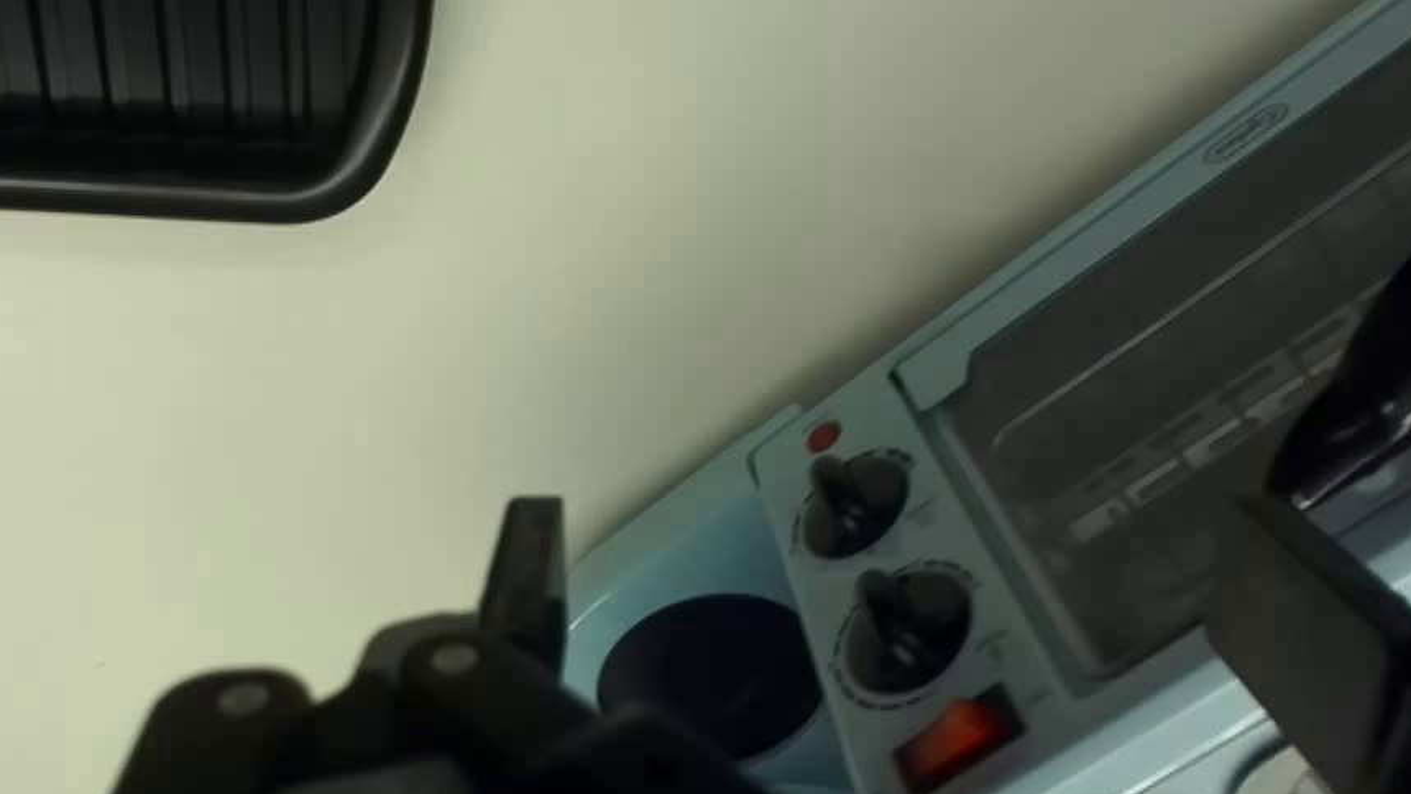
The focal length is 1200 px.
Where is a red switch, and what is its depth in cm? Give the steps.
Pixel: (961, 742)
Edges: (902, 775), (1004, 705)
Size in pixels = √((1004 − 902)² + (775 − 705)²) = 124 px
Actual size ≈ 2.8 cm
Depth = focal length × actual size / size in pixels = 1200 × 2.8 / 124 = 27.1 cm
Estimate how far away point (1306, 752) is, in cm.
13.6
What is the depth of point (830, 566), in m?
0.342
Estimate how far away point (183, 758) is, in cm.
10.0
